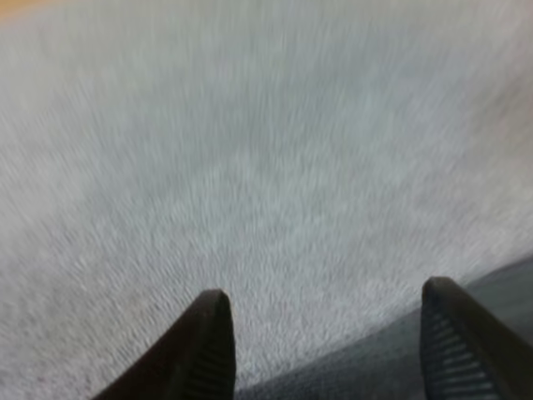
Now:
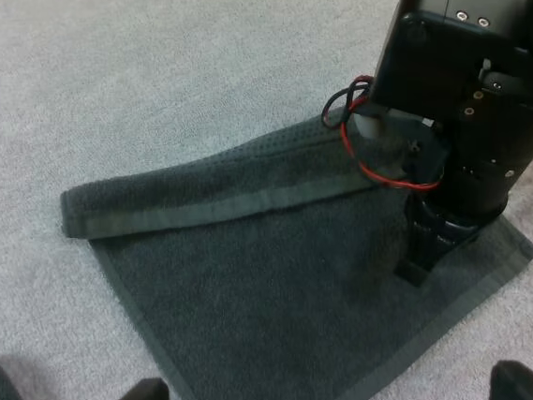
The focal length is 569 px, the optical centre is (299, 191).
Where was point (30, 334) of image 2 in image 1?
out of view
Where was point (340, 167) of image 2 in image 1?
out of view
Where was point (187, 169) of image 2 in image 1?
out of view
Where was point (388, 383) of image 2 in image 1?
out of view
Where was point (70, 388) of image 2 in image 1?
out of view
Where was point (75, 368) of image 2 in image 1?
out of view
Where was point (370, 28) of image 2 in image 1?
out of view
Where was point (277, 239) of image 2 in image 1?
out of view
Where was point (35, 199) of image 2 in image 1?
out of view
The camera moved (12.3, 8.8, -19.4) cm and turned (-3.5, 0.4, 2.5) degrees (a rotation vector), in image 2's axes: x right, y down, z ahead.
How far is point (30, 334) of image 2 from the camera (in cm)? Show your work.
In image 1: out of view, so can't triangulate
Estimated depth: about 32.2 cm
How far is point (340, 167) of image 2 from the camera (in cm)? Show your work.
In image 1: out of view, so can't triangulate
Estimated depth: about 39.6 cm
